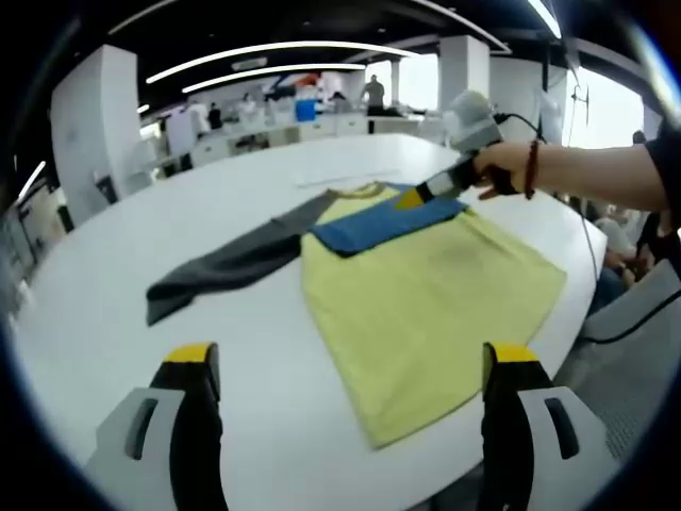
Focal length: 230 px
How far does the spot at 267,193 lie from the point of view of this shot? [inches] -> About 20.1in
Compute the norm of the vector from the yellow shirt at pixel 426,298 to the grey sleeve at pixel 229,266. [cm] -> About 26.4cm
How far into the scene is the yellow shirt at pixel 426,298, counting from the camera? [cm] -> About 24.5cm
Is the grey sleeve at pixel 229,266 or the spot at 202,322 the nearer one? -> The spot at 202,322
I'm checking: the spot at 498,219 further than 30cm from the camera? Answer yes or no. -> Yes
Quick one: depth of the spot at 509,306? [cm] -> About 22.4cm
